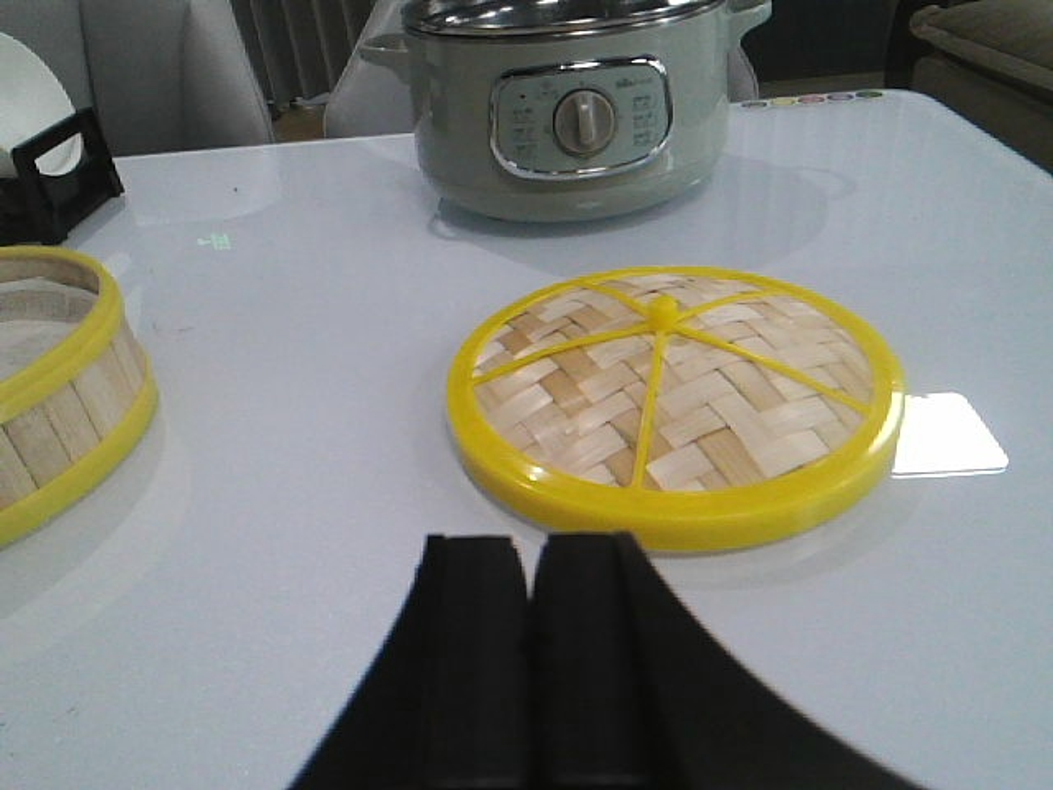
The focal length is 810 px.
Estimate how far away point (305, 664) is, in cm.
29.6
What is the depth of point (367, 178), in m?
0.735
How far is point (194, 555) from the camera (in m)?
0.349
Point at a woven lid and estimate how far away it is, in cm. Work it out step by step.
Location: (696, 410)
Edges: (449, 408), (902, 408)
Size in the image = 902 - 449 = 453 px
Real size ≈ 20.4 cm
Depth = focal length · real size / size in the image = 810 · 20.4 / 453 = 36.5 cm
